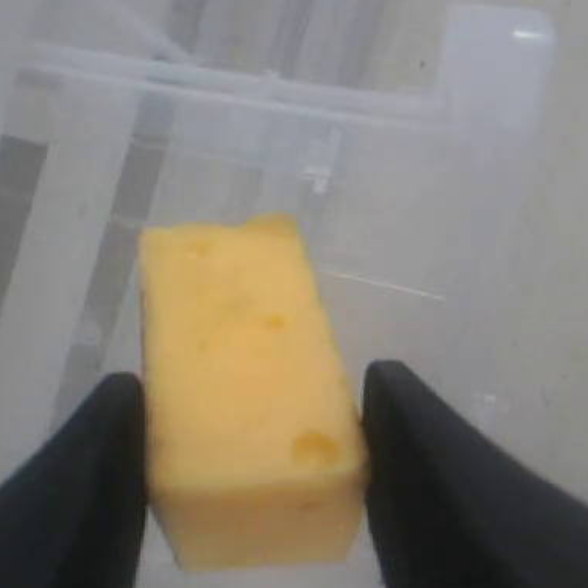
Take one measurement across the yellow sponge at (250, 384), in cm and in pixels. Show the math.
Physical size ~ 6.6 cm
Opposite edges: (239, 225), (263, 565)
Size in pixels = sqrt((263 - 239)**2 + (565 - 225)**2) = 341 px
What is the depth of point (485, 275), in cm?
34.0
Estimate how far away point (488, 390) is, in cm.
33.2
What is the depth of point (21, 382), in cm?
23.0
